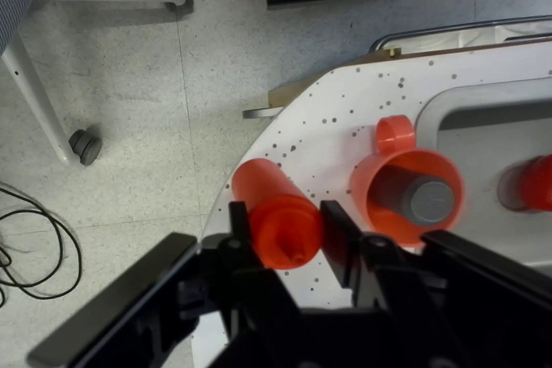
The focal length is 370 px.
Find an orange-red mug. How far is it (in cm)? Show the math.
Pixel: (423, 161)
Edges: (367, 223), (437, 152)
Apparent span = √((437 − 367)² + (223 − 152)²) = 100 px
Physical span ≈ 5.3 cm
Depth = focal length × physical span ÷ apparent span = 370 × 5.3 ÷ 100 = 19.6 cm
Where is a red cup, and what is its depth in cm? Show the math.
Pixel: (535, 182)
Edges: (535, 159), (535, 209)
Apparent span = 209 − 159 = 50 px
Physical span ≈ 4.1 cm
Depth = focal length × physical span ÷ apparent span = 370 × 4.1 ÷ 50 = 30.3 cm
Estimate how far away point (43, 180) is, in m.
0.821
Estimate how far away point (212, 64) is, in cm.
77.6
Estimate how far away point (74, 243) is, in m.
0.848
